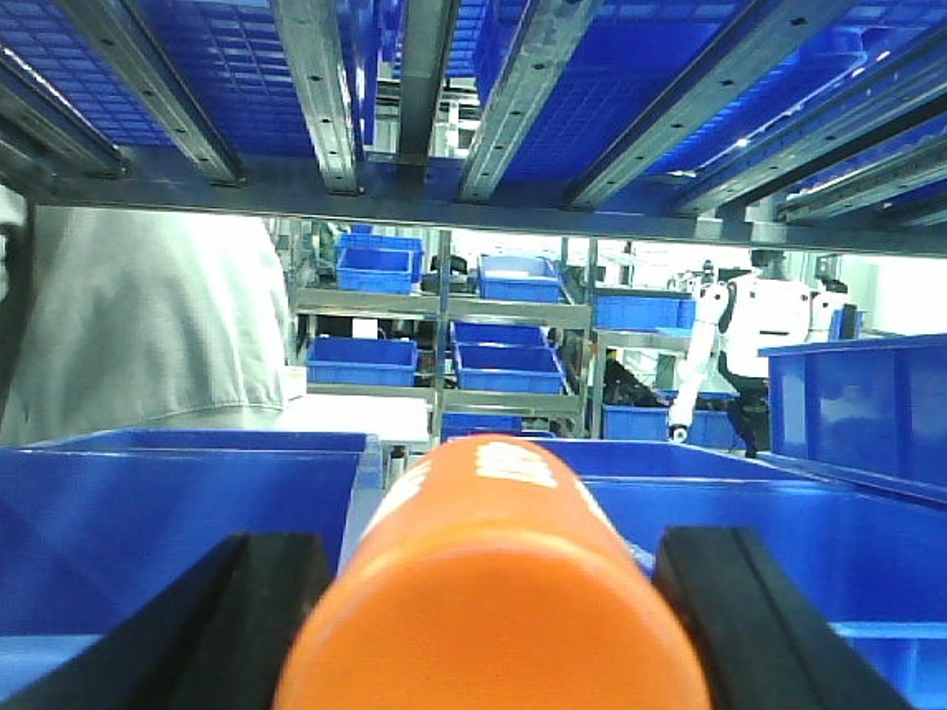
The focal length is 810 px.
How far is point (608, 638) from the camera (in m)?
0.083
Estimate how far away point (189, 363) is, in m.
1.172
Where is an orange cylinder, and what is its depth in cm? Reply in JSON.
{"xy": [492, 641], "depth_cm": 8.4}
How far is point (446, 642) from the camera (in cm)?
8.4
